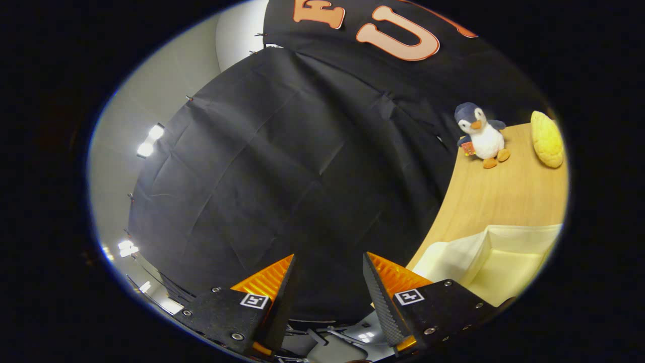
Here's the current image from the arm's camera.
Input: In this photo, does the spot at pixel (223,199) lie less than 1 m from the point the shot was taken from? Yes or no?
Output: Yes
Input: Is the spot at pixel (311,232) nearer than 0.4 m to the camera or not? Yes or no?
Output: No
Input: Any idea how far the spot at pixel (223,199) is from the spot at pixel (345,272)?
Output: 0.513 m
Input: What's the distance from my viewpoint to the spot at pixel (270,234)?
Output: 0.483 m
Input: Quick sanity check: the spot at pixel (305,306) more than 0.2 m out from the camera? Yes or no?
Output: Yes
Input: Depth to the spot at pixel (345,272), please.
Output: 0.541 m
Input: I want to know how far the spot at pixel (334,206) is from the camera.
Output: 0.535 m
